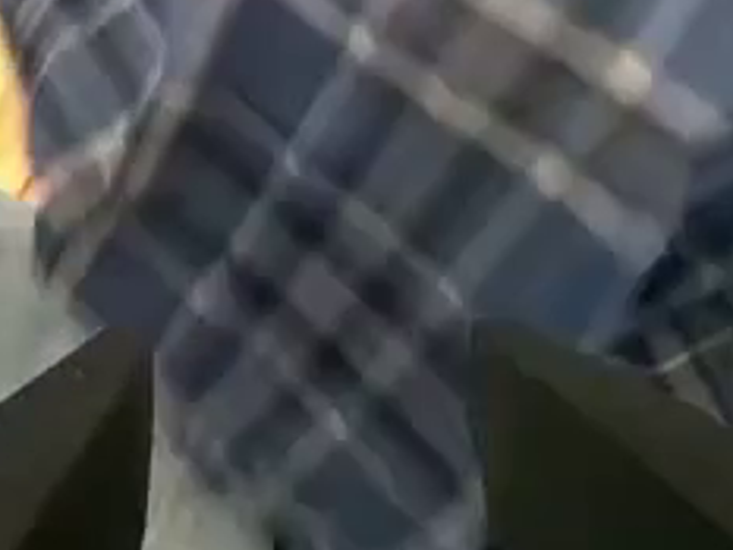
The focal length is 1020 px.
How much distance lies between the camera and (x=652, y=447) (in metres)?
0.078

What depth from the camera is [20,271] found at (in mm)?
415

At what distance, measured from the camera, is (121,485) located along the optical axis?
8.5 centimetres

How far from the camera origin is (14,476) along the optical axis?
0.224ft

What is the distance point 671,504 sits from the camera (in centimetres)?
7.1

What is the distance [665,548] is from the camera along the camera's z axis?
0.072 metres
